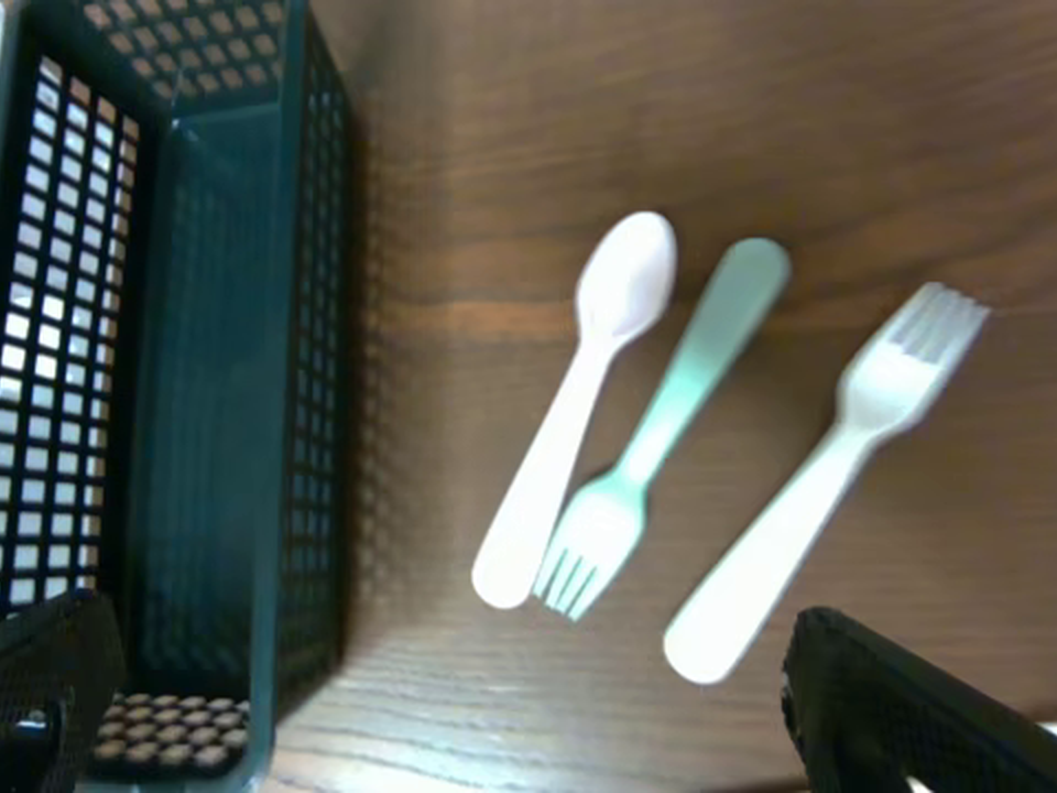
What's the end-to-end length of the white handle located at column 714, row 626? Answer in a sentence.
I'd put the white handle located at column 714, row 626 at 10.5 centimeters.

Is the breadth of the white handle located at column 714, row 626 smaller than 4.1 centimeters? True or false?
True

